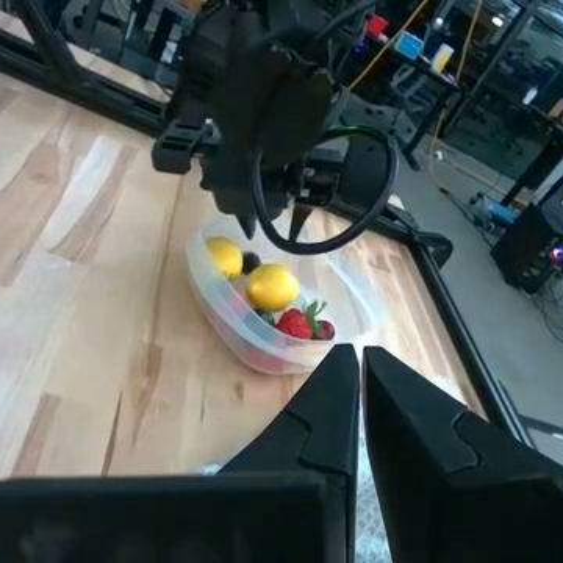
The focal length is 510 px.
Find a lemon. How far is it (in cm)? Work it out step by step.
Position in the image: (271, 286)
Edge pixels: (254, 270), (285, 305)
Apparent size = sqrt((285 - 254)^2 + (305 - 270)^2) = 47 px
True size ≈ 4.2 cm
Distance = focal length * true size / apparent size = 510 * 4.2 / 47 = 45.6 cm
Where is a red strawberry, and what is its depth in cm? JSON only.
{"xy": [296, 319], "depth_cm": 42.9}
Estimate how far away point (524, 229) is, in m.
3.64
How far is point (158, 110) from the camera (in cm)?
65.5
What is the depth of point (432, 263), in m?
0.74
